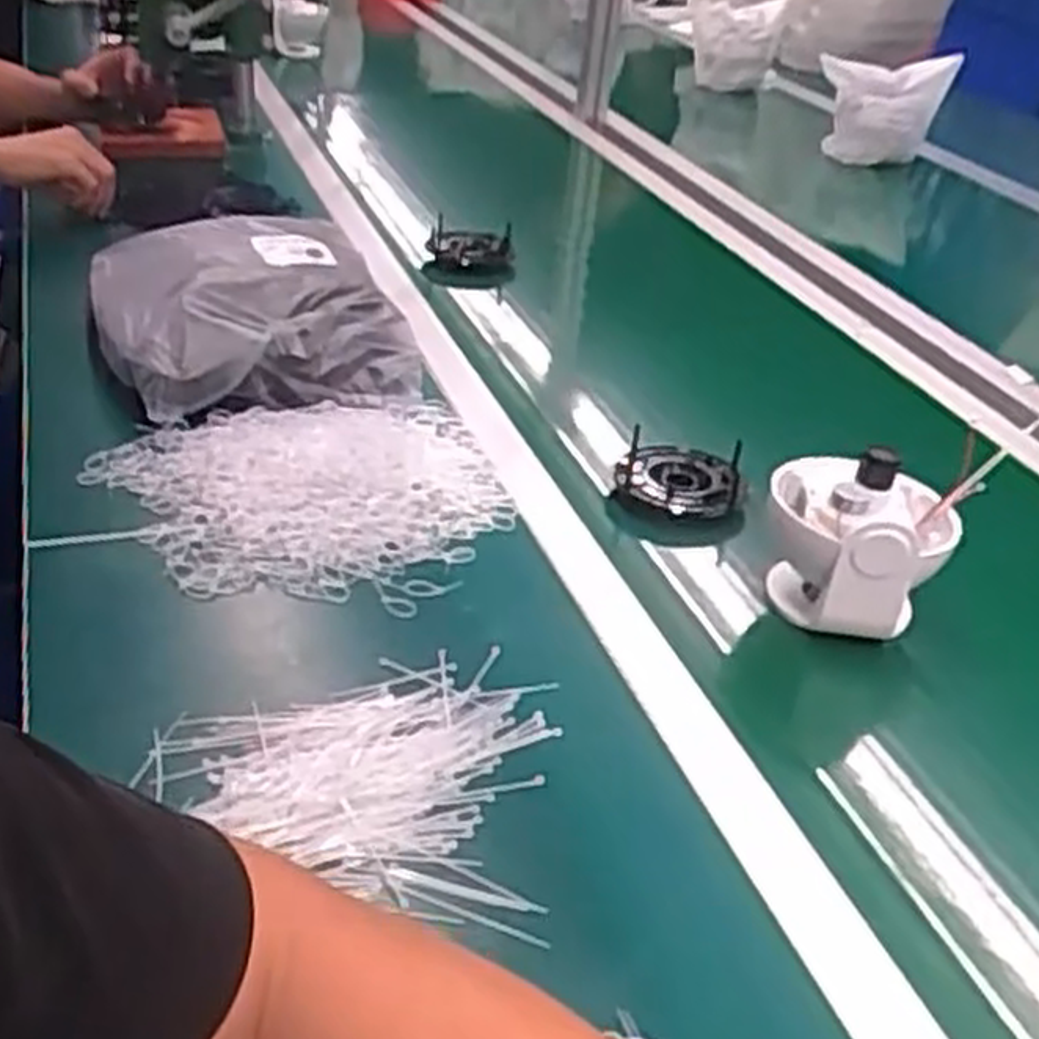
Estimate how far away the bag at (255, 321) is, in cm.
107.4
